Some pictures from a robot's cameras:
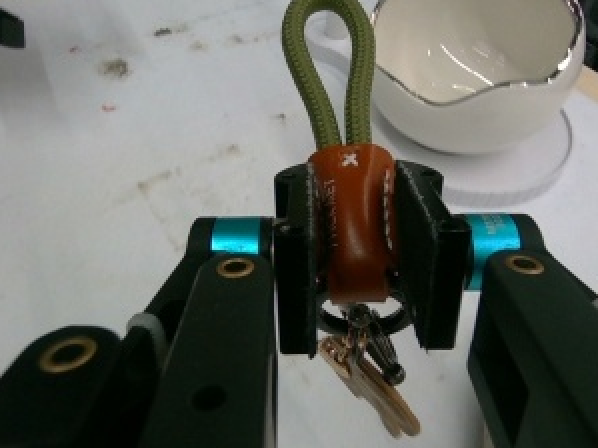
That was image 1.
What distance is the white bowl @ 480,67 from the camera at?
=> 0.322 m
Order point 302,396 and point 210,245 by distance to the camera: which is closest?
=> point 210,245
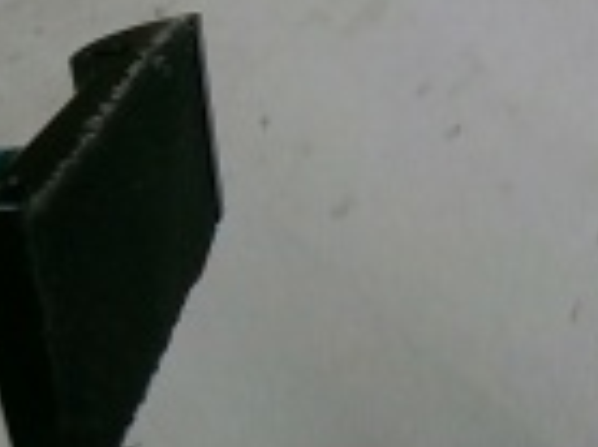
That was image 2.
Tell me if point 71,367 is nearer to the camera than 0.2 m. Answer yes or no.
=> yes
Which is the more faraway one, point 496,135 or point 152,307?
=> point 496,135
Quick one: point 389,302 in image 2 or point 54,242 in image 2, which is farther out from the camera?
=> point 389,302 in image 2
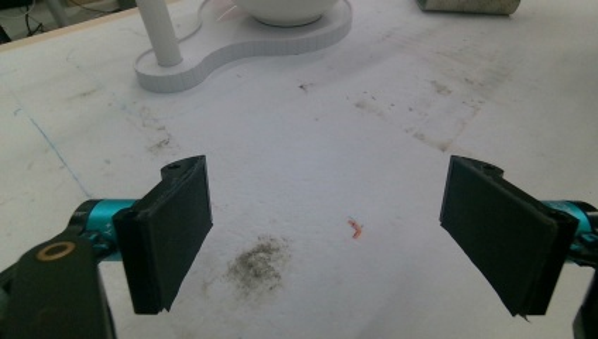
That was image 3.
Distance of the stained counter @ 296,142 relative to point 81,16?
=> 2.401 m
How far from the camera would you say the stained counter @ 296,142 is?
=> 0.213 m
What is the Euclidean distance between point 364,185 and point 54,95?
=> 0.258 m
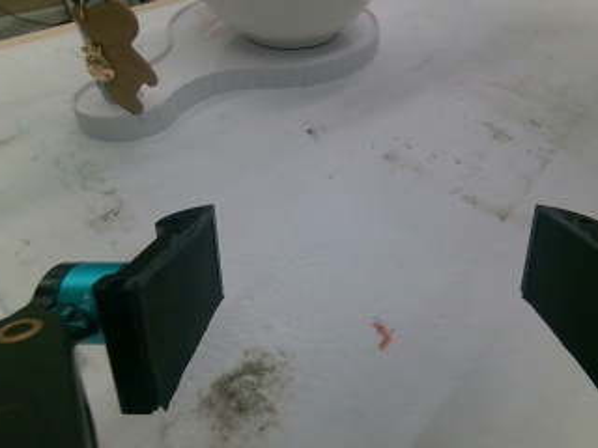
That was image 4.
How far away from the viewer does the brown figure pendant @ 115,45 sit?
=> 0.215 m
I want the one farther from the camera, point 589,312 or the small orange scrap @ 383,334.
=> the small orange scrap @ 383,334
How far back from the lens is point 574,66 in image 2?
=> 0.220 m
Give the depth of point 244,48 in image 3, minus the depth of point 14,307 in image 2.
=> 0.214 m
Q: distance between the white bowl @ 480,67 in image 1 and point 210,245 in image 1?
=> 0.306 m
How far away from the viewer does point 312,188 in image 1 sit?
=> 0.105 m
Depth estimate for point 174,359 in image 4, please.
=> 0.083 m
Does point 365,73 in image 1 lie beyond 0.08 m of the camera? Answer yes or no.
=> yes
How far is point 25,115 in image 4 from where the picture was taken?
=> 0.271 m
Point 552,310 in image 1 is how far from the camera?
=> 0.062 m
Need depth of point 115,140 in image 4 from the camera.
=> 0.248 m
